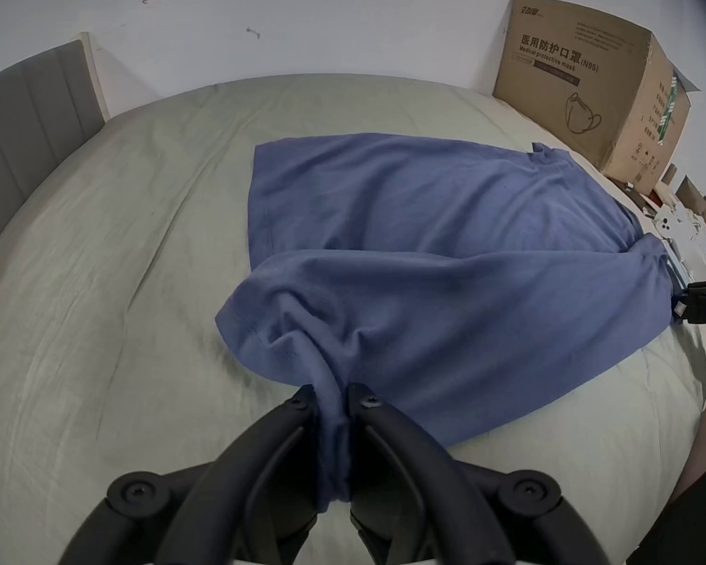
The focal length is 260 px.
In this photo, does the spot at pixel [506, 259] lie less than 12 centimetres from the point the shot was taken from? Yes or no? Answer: No.
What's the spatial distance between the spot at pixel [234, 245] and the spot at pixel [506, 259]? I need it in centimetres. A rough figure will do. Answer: It comes to 21 centimetres.
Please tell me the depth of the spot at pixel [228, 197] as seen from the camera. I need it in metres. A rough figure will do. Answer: 0.23 metres or so.
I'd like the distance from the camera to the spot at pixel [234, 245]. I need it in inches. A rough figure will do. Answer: I'd say 8 inches.
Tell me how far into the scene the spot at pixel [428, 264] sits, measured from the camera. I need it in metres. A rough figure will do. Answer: I'd say 0.16 metres.
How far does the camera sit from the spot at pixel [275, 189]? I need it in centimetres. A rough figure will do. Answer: Depth: 24 centimetres.
